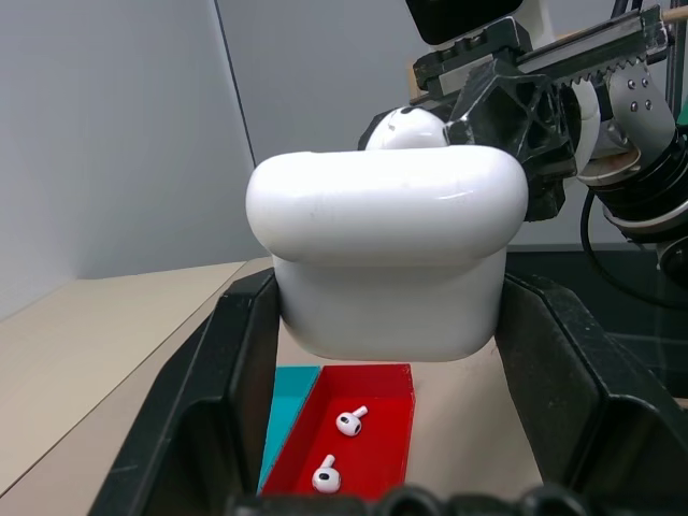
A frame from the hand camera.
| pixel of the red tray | (382, 403) |
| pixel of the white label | can't see any white label |
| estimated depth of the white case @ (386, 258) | 0.074 m |
